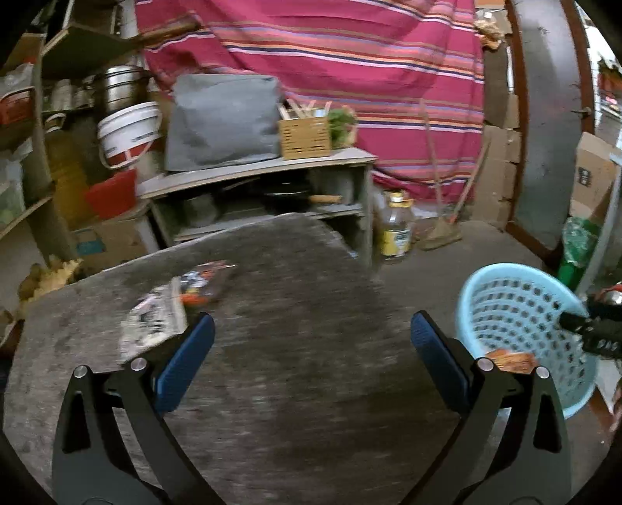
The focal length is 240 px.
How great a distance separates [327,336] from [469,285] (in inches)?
7.25

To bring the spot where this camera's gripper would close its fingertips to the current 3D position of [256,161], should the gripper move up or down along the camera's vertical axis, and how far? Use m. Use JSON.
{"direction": "up", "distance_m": 0.320}

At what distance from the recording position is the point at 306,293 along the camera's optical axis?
285 millimetres

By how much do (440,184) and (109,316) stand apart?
1534 millimetres

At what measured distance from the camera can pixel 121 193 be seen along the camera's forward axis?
59.8 cm

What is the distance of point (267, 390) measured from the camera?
183 mm

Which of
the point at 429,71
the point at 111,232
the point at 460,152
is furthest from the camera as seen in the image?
the point at 460,152

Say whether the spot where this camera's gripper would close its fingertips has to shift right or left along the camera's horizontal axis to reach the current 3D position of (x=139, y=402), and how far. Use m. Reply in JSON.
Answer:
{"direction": "left", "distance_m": 0.048}

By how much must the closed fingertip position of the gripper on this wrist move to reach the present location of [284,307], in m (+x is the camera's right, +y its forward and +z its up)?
(-0.030, 0.139, -0.033)

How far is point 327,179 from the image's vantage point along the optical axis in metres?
0.843

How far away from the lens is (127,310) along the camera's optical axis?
27.3 cm

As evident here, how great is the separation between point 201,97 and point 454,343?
34.38 inches

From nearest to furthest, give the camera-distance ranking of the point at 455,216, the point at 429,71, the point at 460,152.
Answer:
the point at 429,71, the point at 460,152, the point at 455,216

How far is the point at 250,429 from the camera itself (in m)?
0.151

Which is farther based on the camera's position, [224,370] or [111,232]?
[111,232]

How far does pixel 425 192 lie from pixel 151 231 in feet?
4.452

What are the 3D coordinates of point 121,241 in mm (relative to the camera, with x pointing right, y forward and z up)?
(-586, 575, 18)

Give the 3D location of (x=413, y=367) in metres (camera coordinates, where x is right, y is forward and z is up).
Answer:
(0.091, 0.182, -0.108)

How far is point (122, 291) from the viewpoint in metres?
0.303

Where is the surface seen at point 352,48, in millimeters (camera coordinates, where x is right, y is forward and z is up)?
(189, 809, 915)

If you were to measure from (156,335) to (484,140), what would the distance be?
1775 millimetres

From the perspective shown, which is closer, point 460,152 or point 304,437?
point 304,437

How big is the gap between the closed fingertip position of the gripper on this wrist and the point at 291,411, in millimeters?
108

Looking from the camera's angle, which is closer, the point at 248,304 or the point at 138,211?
the point at 248,304

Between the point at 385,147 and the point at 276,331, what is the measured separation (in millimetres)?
1133

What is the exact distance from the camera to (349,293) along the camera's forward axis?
10.86 inches

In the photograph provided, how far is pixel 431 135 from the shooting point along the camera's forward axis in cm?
110.1
